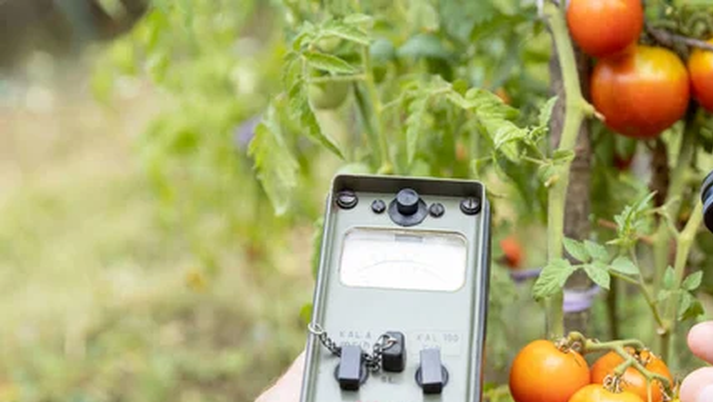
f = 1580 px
depth to the red tomato @ (640, 90) (centimeters)	95.2
pixel (702, 62) camera range (centimeters)	96.1
depth to pixel (427, 382) (centimeters)	80.6
